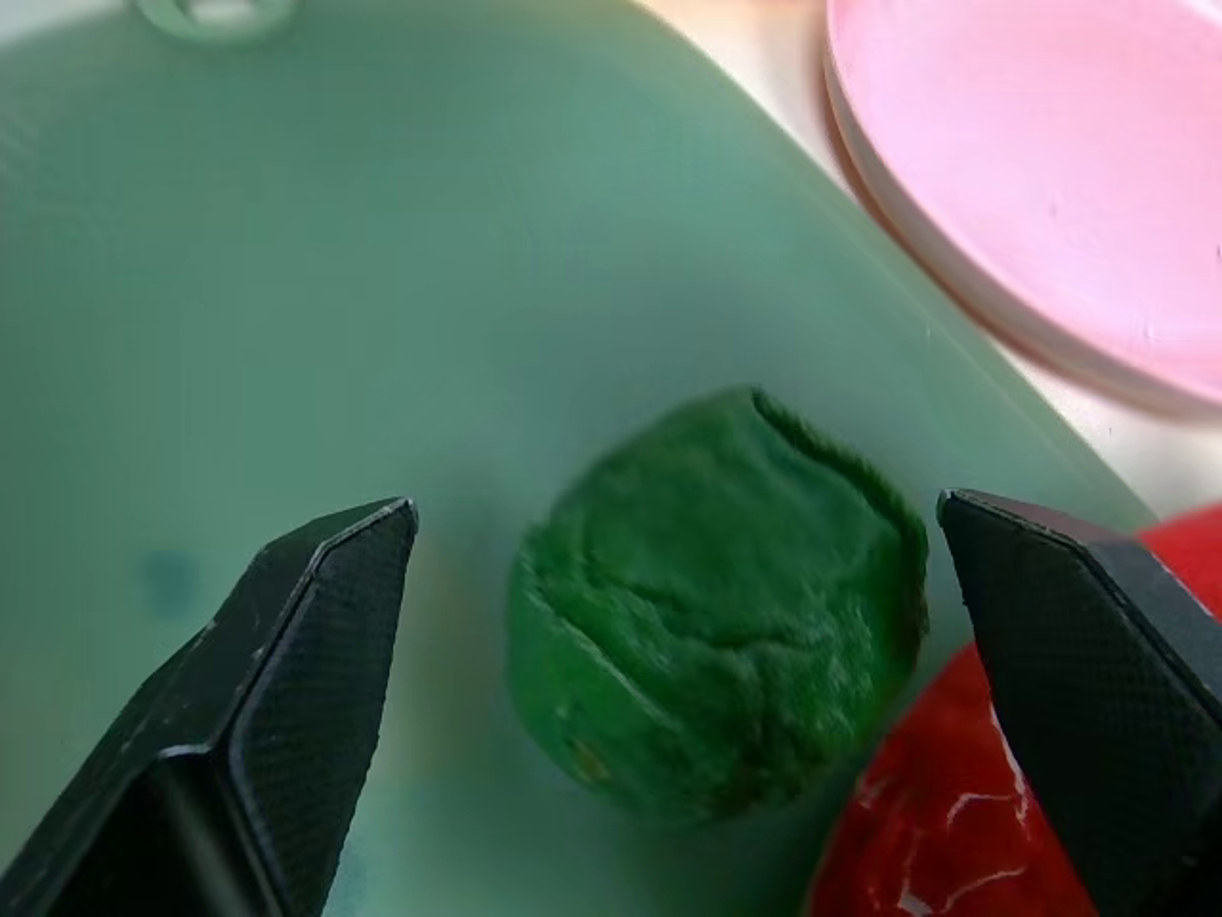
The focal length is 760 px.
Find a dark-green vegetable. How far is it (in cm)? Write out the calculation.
Position in the image: (715, 591)
Opposite edges: (579, 479), (855, 755)
Size in the image = √((855 − 579)² + (755 − 479)²) = 390 px
True size ≈ 5.1 cm
Distance = focal length × true size / size in the image = 760 × 5.1 / 390 = 9.9 cm
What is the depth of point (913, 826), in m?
0.10
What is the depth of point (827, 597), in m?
0.10
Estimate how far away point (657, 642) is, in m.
0.09
